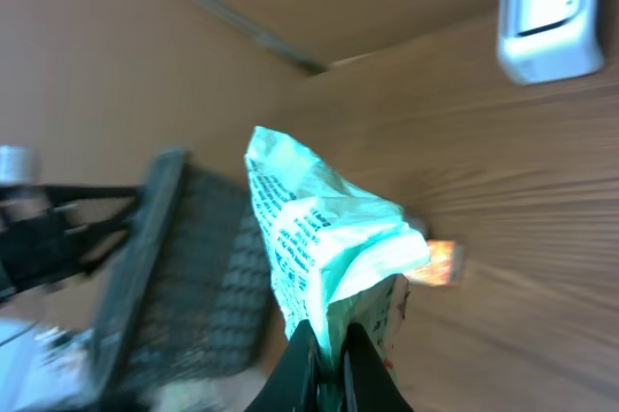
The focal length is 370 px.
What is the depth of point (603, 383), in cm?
31.3
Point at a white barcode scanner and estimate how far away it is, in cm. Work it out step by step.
Location: (549, 50)
Opposite edges: (498, 42), (597, 42)
Span in the image = 597 - 498 = 99 px
Physical span ≈ 10.0 cm
Distance from the camera = focal length · physical span / span in the image = 370 · 10.0 / 99 = 37.4 cm
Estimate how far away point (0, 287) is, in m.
0.29
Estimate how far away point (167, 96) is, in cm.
90.1
